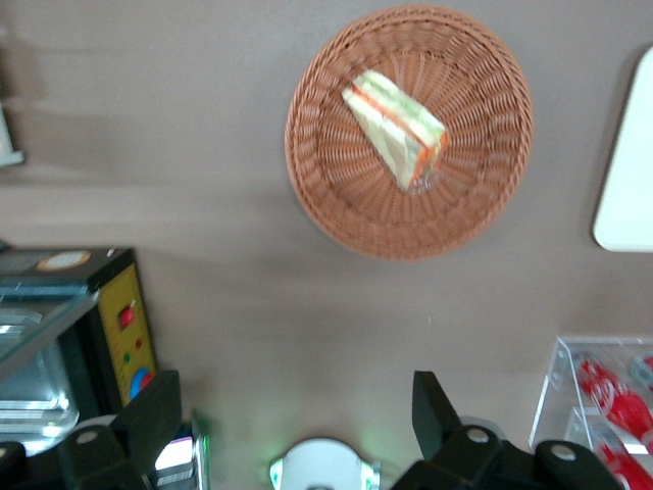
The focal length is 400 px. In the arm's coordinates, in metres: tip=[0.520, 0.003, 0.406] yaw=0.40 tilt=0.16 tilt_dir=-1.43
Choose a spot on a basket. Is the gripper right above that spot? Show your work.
Basket: pixel (338, 194)
Going straight down, the gripper lands at: (329, 199)
Gap right in the picture: about 0.011 m
Gap up in the picture: about 0.005 m
Picture right, in the arm's axes = (cos(yaw), sin(yaw)) = (cos(0.40), sin(0.40)) = (0.921, 0.389)
Picture up, in the arm's axes = (-sin(yaw), cos(yaw)) = (-0.389, 0.921)
Move = gap right * picture right + gap up * picture up = 0.011 * (0.921, 0.389) + 0.005 * (-0.389, 0.921) = (0.008, 0.009) m
New position = tip + move = (0.520, 0.003) + (0.008, 0.009) = (0.528, 0.012) m
Distance to move = sqrt(0.008^2 + 0.009^2) = 0.012 m
Lined up (within 0.02 m)? 0.012 < 0.02, so yes
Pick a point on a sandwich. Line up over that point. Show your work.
Sandwich: pixel (395, 128)
Going straight down, the gripper lands at: (329, 199)
Gap right in the picture: about 0.073 m
Gap up in the picture: about 0.092 m
Picture right, in the arm's axes = (cos(yaw), sin(yaw)) = (cos(0.40), sin(0.40)) = (0.921, 0.389)
Picture up, in the arm's axes = (-sin(yaw), cos(yaw)) = (-0.389, 0.921)
Move = gap right * picture right + gap up * picture up = 0.073 * (0.921, 0.389) + 0.092 * (-0.389, 0.921) = (0.031, 0.113) m
New position = tip + move = (0.520, 0.003) + (0.031, 0.113) = (0.551, 0.116) m
Distance to move = sqrt(0.031^2 + 0.113^2) = 0.117 m
Already lined up (within 0.02 m)? 0.117 >= 0.02, so no
